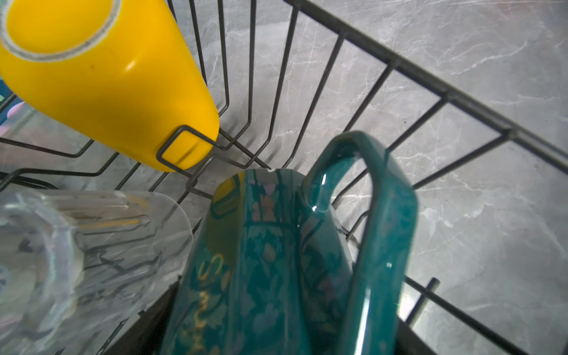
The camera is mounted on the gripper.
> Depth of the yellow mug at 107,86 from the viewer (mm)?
85 millimeters
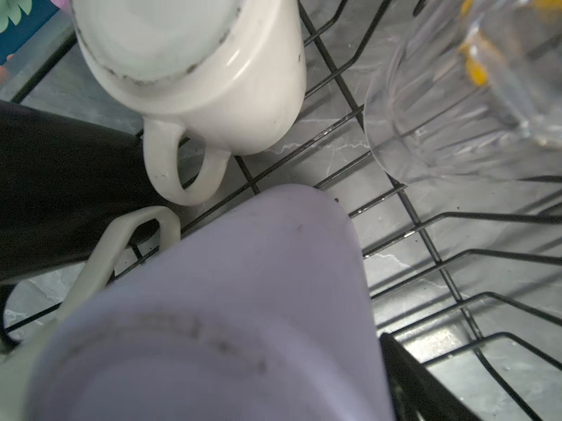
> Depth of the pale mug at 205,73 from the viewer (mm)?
75 millimeters
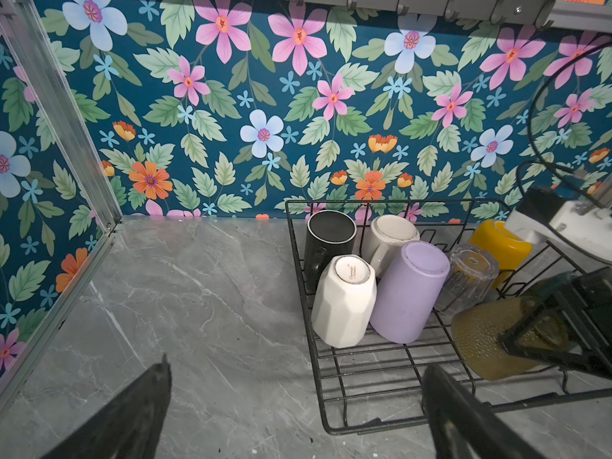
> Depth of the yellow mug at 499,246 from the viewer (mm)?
427 millimeters
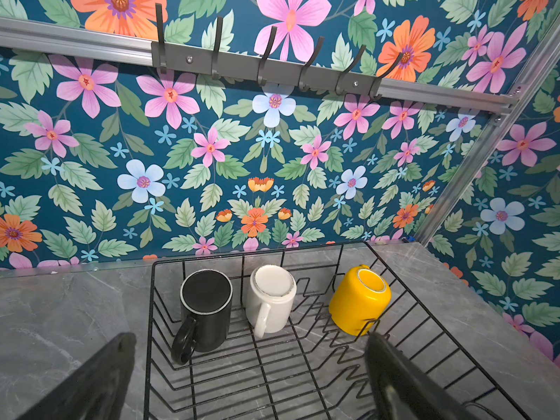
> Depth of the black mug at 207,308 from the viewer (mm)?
325 millimeters
